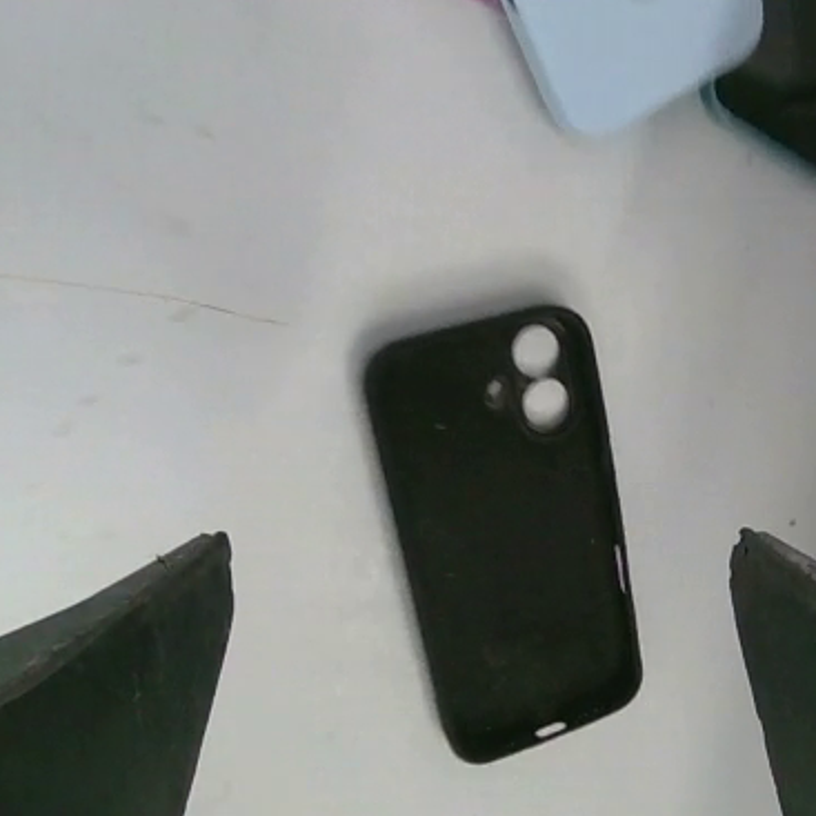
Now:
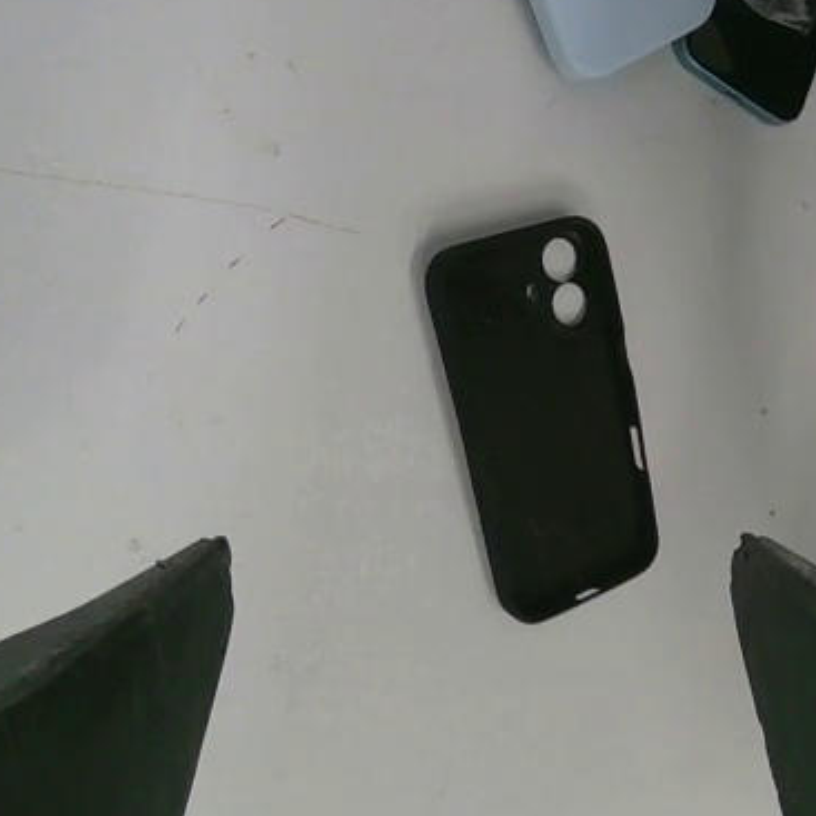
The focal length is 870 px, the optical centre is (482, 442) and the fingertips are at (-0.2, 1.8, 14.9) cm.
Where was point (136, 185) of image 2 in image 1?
[8, 273]
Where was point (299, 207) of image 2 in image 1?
[209, 296]
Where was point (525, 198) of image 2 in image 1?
[497, 281]
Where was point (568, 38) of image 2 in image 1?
[562, 89]
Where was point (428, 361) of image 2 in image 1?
[364, 468]
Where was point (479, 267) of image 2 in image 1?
[431, 363]
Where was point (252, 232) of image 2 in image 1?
[151, 324]
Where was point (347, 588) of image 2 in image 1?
[260, 714]
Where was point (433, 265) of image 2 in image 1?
[376, 360]
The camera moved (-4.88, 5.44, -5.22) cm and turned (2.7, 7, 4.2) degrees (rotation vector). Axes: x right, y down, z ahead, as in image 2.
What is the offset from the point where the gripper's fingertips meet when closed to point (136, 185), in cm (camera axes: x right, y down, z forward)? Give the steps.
In image 1: (8, 273)
Lens distortion: small
Without the rotation = (8, 273) rotated by (-2.7, -7, -4.2) degrees = (-147, 345)
Shift in x = -147 - 136 = -283 px
Pixels from centre = -147 - 482 = -629 px
Depth = (focal length * move right - pixels from centre * move ahead) / shift = (870 * (-4.88) - (-629) * (-5.22)) / (-283) = (-4245.6 - 3283.38) / (-283) = -7528.98 / (-283) = 26.6 cm
Right of the camera = (x - centre x) * depth / focal length = (136 - 482) * 26.6 / 870 = -10.6 cm
Down from the camera = (y - centre y) * depth / focal length = (185 - 442) * 26.6 / 870 = -7.9 cm
From the fingertips = (right, down, depth) - fingertips = (-10.6, -7.9, 26.6) - (-0.2, 1.8, 14.9) = (-10.4, -9.7, 11.7) cm
Is that point where the fingertips would close? no
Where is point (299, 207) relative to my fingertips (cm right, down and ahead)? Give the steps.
In image 1: (209, 296)
Lens distortion: small
Without the rotation = (209, 296) rotated by (-2.7, -7, -4.2) degrees = (80, 357)
Shift in x = 80 - 299 = -219 px
Pixels from centre = 80 - 482 = -402 px
Depth = (focal length * move right - pixels from centre * move ahead) / shift = (870 * (-4.88) - (-402) * (-5.22)) / (-219) = (-4245.6 - 2098.44) / (-219) = -6344.04 / (-219) = 29.0 cm
Right of the camera = (x - centre x) * depth / focal length = (299 - 482) * 29.0 / 870 = -6.1 cm
Down from the camera = (y - centre y) * depth / focal length = (207 - 442) * 29.0 / 870 = -7.8 cm
From the fingertips = (right, down, depth) - fingertips = (-6.1, -7.8, 29.0) - (-0.2, 1.8, 14.9) = (-5.9, -9.6, 14.1) cm
Is that point where the fingertips would close? no
